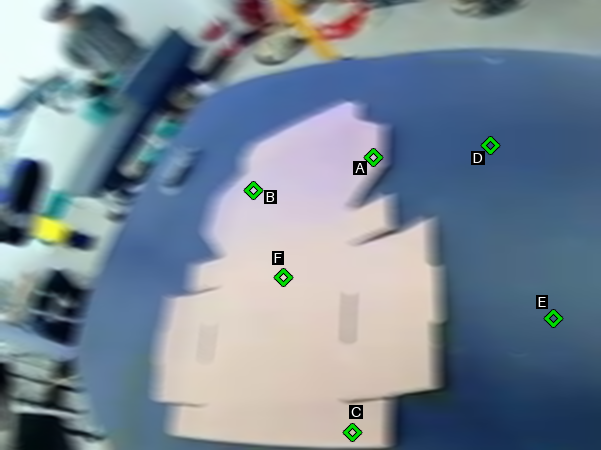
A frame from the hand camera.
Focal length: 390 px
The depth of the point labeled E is 8.4 inches.
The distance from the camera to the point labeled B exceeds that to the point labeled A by 4.4 inches.
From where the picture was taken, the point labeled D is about 12.7 inches away.
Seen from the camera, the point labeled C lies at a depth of 10.4 inches.
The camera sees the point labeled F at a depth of 15.5 inches.
